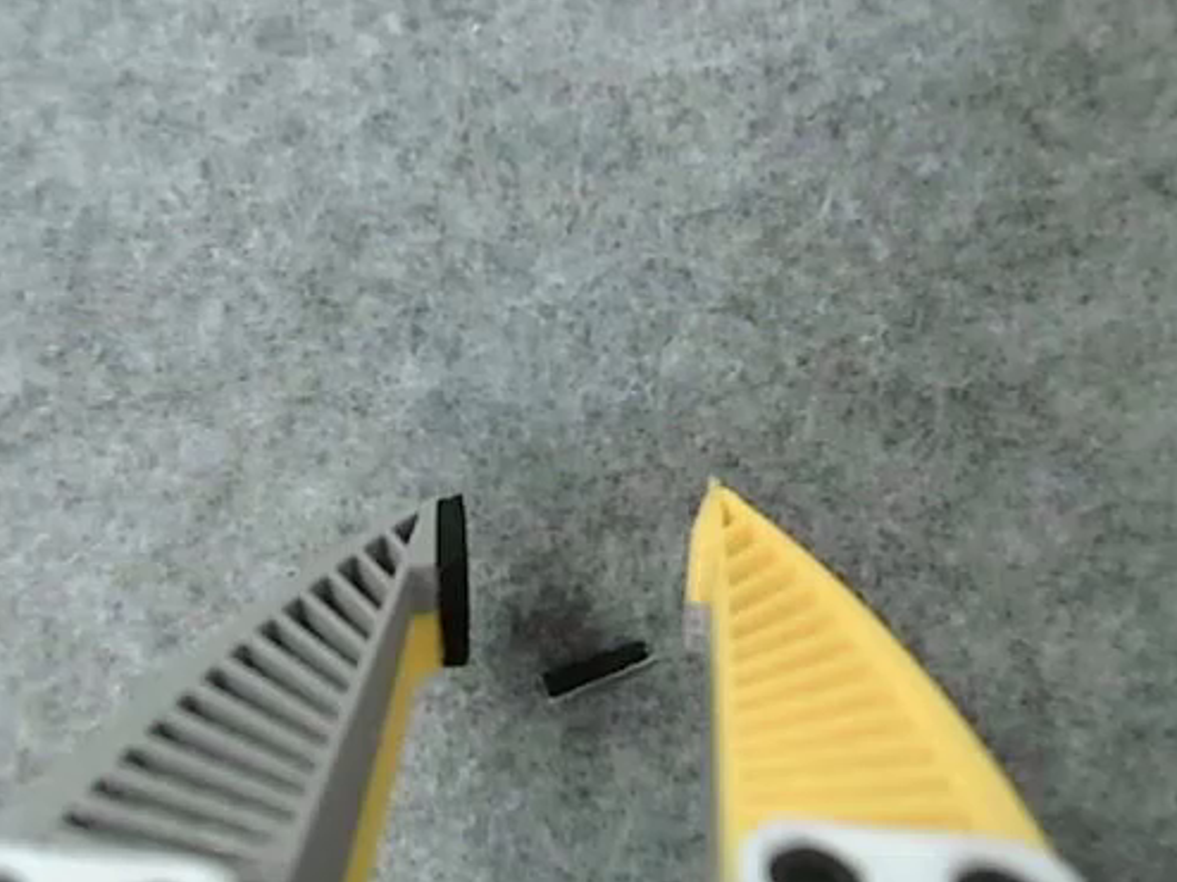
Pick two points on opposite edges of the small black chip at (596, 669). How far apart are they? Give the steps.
Real size ≈ 1.3 cm
Edge pixels: (547, 687), (650, 650)
Size in the image = √((650 - 547)² + (687 - 650)²) = 109 px
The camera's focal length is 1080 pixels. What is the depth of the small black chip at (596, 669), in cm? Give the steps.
Depth = focal length · real size / size in the image = 1080 · 1.3 / 109 = 12.9 cm
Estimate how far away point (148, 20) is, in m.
0.14
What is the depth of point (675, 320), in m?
0.14
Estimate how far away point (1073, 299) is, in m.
0.13
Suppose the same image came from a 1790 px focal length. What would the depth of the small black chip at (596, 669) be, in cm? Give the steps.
Depth = focal length · real size / size in the image = 1790 · 1.3 / 109 = 21.3 cm
